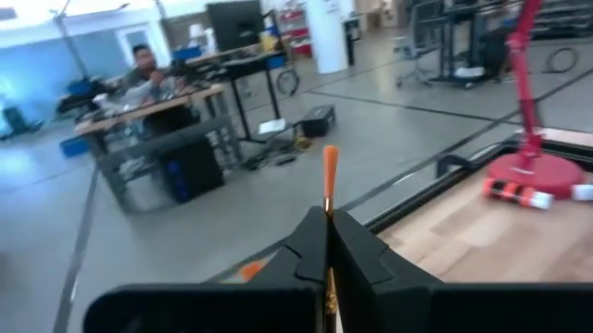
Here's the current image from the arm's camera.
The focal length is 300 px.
depth diff the spot at (289, 215) - the spot at (428, 263) (cm) = 168
dist the spot at (498, 72) to the spot at (232, 82) (cm) = 336
farther one between the spot at (43, 20) and the spot at (573, 93) = spot at (43, 20)
range to the spot at (232, 82) (cm) = 310
the spot at (477, 262) camera range (cm) = 44
line length the spot at (43, 20) to the spot at (428, 263) (cm) = 627
